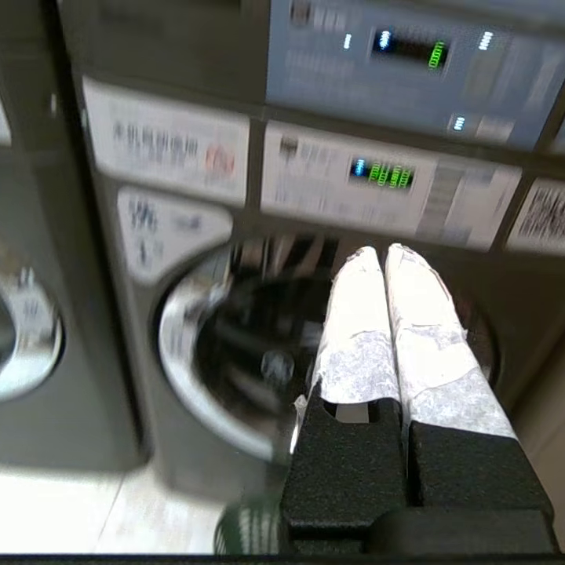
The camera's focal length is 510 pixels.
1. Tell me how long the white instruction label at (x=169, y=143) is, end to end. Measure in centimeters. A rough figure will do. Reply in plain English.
About 18 centimeters.
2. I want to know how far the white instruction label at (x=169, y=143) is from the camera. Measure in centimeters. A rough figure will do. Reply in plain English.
It's roughly 57 centimeters from the lens.
